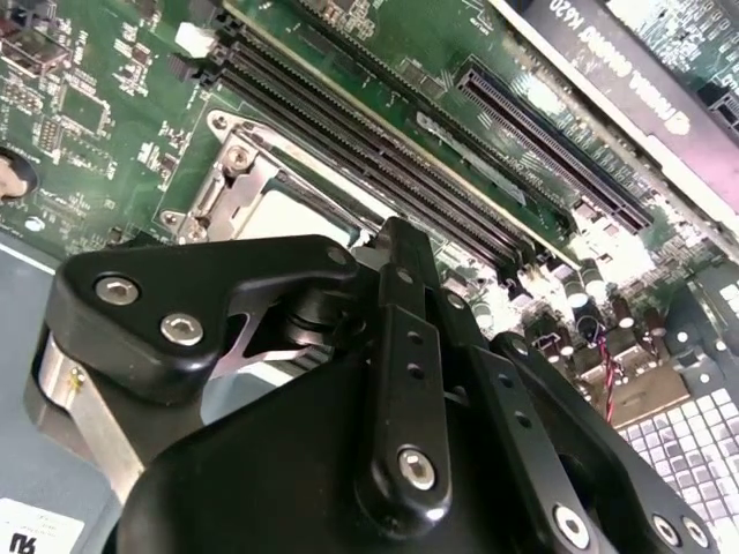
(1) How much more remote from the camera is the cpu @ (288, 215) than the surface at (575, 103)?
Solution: About 0.100 metres further away.
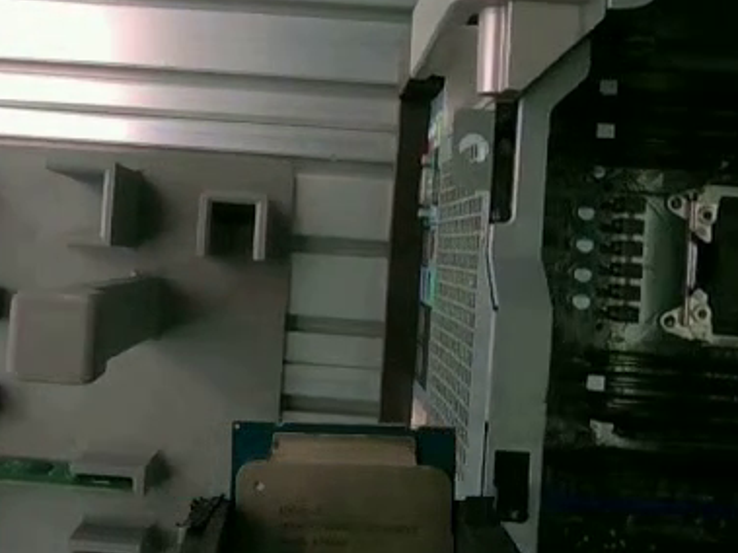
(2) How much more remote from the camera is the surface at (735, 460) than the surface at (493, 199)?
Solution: About 0.147 metres further away.
